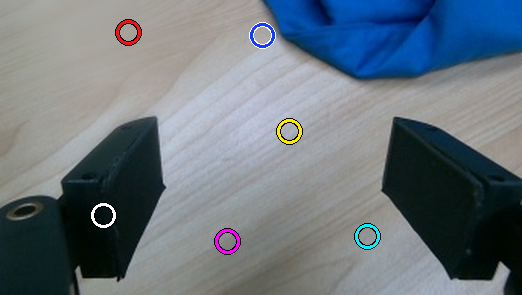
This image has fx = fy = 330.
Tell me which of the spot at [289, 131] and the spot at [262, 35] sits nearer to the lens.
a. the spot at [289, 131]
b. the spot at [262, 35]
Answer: a. the spot at [289, 131]
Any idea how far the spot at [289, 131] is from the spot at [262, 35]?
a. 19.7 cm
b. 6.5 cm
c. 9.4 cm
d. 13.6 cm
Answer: b. 6.5 cm
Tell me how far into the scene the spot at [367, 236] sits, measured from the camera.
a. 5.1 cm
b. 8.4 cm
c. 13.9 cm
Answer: c. 13.9 cm
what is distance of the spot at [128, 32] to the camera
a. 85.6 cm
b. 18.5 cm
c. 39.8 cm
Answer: b. 18.5 cm
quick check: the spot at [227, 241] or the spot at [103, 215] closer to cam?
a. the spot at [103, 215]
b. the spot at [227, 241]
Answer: a. the spot at [103, 215]
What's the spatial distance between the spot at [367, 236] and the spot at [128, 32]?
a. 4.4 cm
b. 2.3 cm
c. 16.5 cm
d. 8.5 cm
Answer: c. 16.5 cm
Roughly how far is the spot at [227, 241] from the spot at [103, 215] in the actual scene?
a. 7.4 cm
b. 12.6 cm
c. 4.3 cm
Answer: a. 7.4 cm
